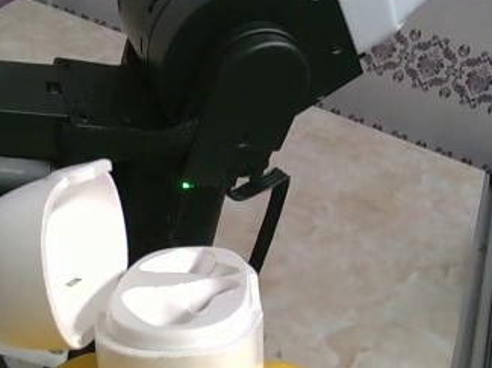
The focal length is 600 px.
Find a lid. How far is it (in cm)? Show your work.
Pixel: (44, 250)
Edge pixels: (28, 185), (65, 349)
Size in the image = √((65 - 28)² + (349 - 185)²) = 168 px
Physical size ≈ 2.1 cm
Depth = focal length × physical size / size in the image = 600 × 2.1 / 168 = 7.5 cm
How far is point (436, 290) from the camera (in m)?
0.50
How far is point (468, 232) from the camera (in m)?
0.58
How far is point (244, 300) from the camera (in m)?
0.07
